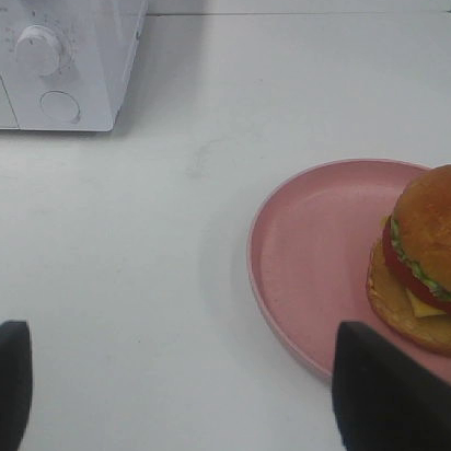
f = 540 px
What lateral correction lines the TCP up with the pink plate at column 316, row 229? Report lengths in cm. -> Right: 11 centimeters.
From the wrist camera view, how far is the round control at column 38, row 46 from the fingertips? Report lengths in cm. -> 38 centimeters.
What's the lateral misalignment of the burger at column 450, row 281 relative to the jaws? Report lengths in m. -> Right: 0.16 meters.
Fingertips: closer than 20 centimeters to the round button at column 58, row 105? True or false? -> False.
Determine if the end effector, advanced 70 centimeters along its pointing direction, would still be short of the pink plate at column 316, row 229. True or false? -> False.
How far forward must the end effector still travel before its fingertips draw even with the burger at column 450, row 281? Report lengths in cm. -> 18 centimeters.
